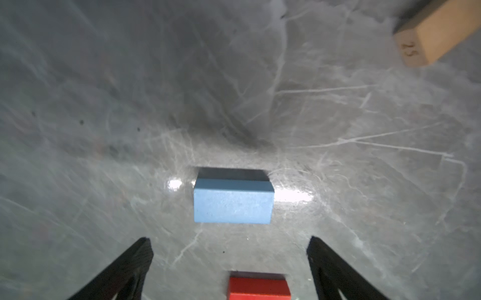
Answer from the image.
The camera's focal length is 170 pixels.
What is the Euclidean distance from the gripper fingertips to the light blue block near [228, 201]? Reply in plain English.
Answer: Measured from the fingertips, the light blue block near [228, 201] is 34 mm away.
